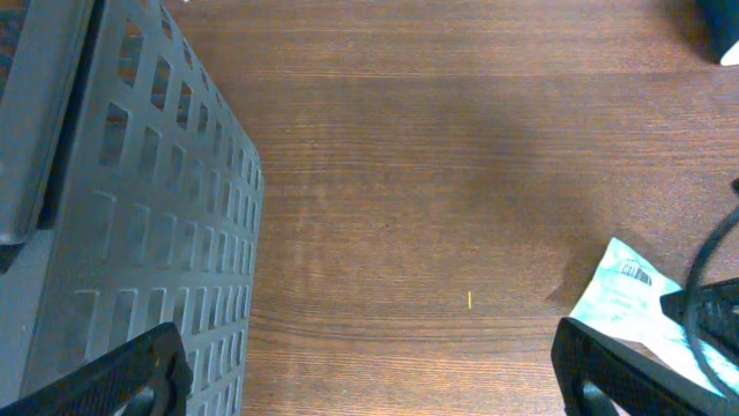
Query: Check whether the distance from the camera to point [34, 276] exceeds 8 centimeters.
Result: yes
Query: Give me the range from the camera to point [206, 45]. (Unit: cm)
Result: 42.5 centimeters
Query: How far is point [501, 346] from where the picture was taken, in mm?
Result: 336 millimeters
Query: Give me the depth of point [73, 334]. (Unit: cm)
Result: 12.6 centimeters
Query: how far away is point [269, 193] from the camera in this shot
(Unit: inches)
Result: 15.1 inches
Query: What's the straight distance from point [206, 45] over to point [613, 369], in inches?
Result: 18.8 inches
